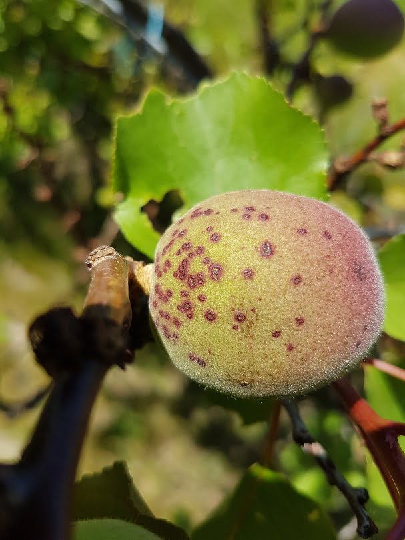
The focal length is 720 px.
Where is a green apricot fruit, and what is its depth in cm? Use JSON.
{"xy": [265, 294], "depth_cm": 12.3}
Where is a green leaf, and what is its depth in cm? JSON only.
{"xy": [213, 149], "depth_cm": 15.6}
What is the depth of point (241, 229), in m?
0.127
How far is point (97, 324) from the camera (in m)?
0.100
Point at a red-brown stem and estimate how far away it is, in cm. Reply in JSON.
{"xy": [271, 435], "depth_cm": 16.7}
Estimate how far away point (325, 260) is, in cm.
12.5
